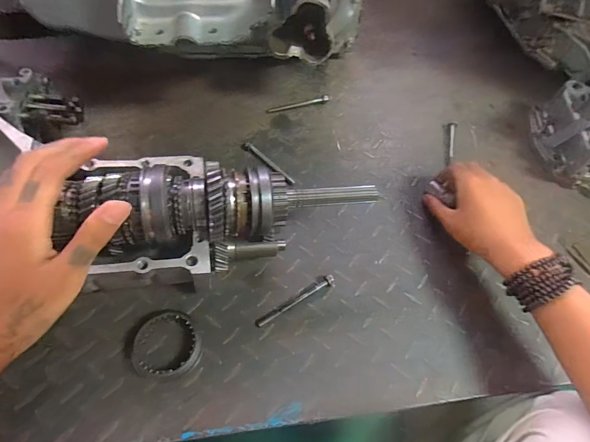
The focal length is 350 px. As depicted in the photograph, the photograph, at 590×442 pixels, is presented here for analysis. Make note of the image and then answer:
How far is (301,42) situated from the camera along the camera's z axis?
1.757 feet

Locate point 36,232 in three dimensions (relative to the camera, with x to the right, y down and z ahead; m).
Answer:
(-0.173, 0.008, 0.234)

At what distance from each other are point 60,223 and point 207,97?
0.369m

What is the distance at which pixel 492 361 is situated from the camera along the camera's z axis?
1.314ft

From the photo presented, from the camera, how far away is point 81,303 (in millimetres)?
404

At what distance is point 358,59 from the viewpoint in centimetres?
66.4

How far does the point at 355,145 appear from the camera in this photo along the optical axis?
1.834 feet

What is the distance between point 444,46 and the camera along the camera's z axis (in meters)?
0.696

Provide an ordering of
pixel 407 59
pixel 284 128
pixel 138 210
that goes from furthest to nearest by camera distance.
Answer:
1. pixel 407 59
2. pixel 284 128
3. pixel 138 210

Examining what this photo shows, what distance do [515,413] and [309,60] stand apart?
1.685 ft

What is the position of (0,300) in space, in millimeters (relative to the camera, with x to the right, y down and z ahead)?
(-186, 50, 221)

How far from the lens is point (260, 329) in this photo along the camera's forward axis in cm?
40.1

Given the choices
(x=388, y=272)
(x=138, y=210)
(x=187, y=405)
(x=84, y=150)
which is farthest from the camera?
(x=388, y=272)

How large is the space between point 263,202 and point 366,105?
36.3cm

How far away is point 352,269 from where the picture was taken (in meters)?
0.448

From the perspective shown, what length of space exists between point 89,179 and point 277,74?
1.314ft

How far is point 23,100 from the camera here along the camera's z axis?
471 millimetres

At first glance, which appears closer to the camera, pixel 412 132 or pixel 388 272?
pixel 388 272

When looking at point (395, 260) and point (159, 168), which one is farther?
point (395, 260)

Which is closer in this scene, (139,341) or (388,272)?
(139,341)

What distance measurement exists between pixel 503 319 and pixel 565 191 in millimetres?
247

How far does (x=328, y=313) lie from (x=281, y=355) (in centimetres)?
7.4

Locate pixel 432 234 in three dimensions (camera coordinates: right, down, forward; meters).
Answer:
(0.187, 0.019, 0.478)
